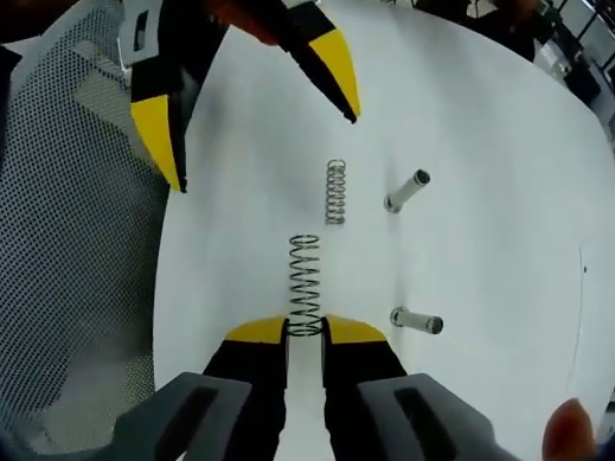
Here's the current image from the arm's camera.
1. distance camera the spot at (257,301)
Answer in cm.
Maybe 18.5 centimeters.
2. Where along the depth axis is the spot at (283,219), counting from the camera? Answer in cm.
It's 20.1 centimeters away.
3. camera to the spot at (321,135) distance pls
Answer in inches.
Around 8.8 inches.
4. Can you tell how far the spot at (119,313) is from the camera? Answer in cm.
Close to 17.9 centimeters.
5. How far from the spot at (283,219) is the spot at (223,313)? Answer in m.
That's roughly 0.089 meters.
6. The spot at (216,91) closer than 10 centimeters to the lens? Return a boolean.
false
